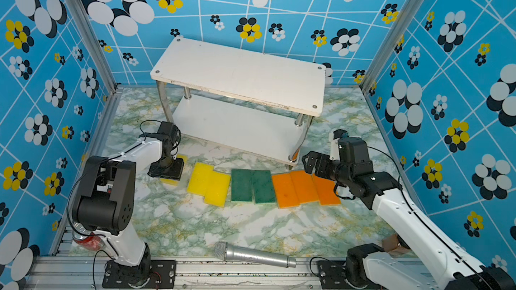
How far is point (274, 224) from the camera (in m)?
0.847
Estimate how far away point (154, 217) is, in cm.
86.2
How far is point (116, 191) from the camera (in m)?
0.483
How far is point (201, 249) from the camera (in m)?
0.800
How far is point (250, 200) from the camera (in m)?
0.875
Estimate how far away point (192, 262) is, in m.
0.789
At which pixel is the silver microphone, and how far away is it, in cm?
(223, 250), 75.8 cm
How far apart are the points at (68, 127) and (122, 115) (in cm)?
22.7
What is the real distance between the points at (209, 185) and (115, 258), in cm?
37.0
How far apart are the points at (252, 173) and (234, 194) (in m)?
0.103
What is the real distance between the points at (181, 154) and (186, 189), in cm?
15.3
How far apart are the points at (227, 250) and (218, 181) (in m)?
0.227
